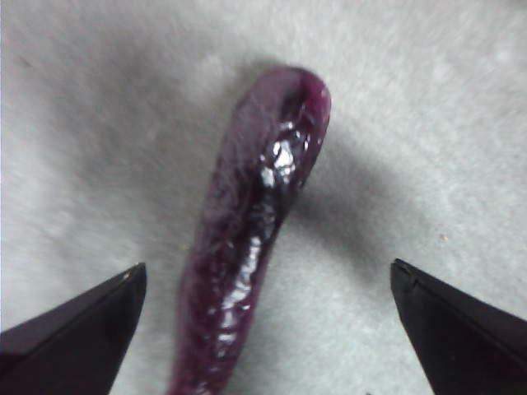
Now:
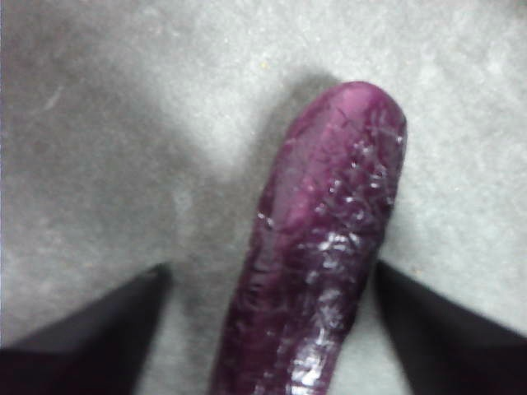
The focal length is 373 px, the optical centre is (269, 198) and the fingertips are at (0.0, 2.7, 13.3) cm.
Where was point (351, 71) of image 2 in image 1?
[371, 78]
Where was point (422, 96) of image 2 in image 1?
[437, 90]
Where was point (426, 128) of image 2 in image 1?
[443, 117]
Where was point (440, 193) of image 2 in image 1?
[461, 170]
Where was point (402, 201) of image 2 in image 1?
[426, 180]
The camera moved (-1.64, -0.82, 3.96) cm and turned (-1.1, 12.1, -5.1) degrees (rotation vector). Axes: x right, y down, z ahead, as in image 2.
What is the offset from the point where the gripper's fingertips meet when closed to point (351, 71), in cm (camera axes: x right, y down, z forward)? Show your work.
Same point in image 1: (371, 78)
Lens distortion: small
With the camera's turn undone = (371, 78) rotated by (1.1, -12.1, 5.1) degrees = (300, 80)
Shift in x = 300 − 351 = -51 px
Pixels from centre = 300 − 269 = 31 px
Depth = (focal length × move right − pixels from centre × move ahead) ÷ shift = (373 × (-1.64) − 31 × 3.96) ÷ (-51) = (-611.72 − 122.76) ÷ (-51) = -734.48 ÷ (-51) = 14.4 cm
Right of the camera = (x − centre x) × depth ÷ focal length = (351 − 269) × 14.4 ÷ 373 = 3.2 cm
Down from the camera = (y − centre y) × depth ÷ focal length = (71 − 198) × 14.4 ÷ 373 = -4.9 cm
Offset = (right, down, depth) − fingertips = (3.2, -4.9, 14.4) − (0.0, 2.7, 13.3) = (3.2, -7.6, 1.1) cm
Would the fingertips close on that exact spot? no
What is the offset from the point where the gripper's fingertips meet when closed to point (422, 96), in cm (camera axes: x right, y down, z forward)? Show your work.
Same point in image 1: (437, 90)
Lens distortion: small
With the camera's turn undone = (437, 90) rotated by (1.1, -12.1, 5.1) degrees = (358, 101)
Shift in x = 358 − 422 = -64 px
Pixels from centre = 358 − 269 = 89 px
Depth = (focal length × move right − pixels from centre × move ahead) ÷ shift = (373 × (-1.64) − 89 × 3.96) ÷ (-64) = (-611.72 − 352.44) ÷ (-64) = -964.16 ÷ (-64) = 15.1 cm
Right of the camera = (x − centre x) × depth ÷ focal length = (422 − 269) × 15.1 ÷ 373 = 6.2 cm
Down from the camera = (y − centre y) × depth ÷ focal length = (96 − 198) × 15.1 ÷ 373 = -4.1 cm
Offset = (right, down, depth) − fingertips = (6.2, -4.1, 15.1) − (0.0, 2.7, 13.3) = (6.2, -6.8, 1.8) cm
Would the fingertips close on that exact spot? no
